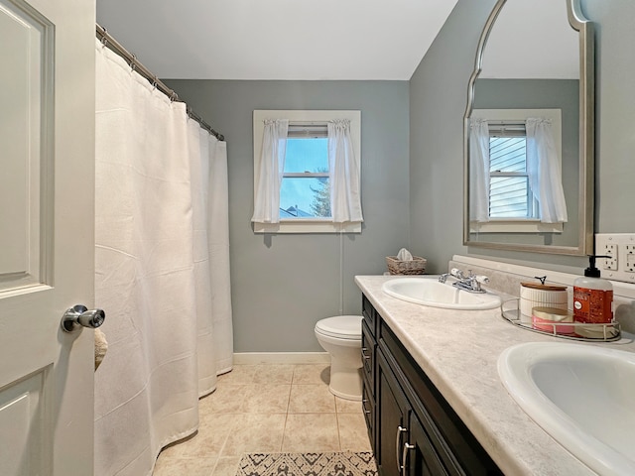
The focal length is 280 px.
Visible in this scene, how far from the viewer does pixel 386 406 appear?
3.49ft

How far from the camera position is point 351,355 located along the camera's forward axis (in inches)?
69.9

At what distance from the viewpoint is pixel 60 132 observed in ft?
2.02

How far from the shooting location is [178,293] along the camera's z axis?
59.3 inches

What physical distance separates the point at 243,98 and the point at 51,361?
2.27 metres

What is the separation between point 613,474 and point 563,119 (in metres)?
1.05

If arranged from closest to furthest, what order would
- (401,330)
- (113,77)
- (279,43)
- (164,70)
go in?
1. (401,330)
2. (113,77)
3. (279,43)
4. (164,70)

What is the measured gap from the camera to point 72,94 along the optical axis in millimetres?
651

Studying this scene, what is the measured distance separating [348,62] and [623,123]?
71.0 inches

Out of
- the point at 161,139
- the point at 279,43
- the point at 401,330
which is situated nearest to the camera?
the point at 401,330

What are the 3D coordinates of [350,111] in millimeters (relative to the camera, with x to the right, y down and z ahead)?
(281, -1071, 2336)

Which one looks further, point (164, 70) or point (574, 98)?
point (164, 70)

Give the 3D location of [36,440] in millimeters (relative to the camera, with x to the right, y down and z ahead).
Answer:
(-580, 418, 569)

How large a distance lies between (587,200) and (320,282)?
179 cm

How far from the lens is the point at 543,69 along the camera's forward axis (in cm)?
101

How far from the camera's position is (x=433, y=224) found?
6.35 ft

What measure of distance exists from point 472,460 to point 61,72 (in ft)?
3.72

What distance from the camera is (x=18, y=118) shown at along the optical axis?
1.77 feet

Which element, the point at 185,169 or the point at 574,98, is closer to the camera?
the point at 574,98

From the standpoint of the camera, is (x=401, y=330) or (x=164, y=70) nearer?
(x=401, y=330)

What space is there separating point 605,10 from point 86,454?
6.11 ft

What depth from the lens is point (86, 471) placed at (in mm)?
699

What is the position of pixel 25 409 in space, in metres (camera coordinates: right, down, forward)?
(-0.58, 0.34, 0.55)
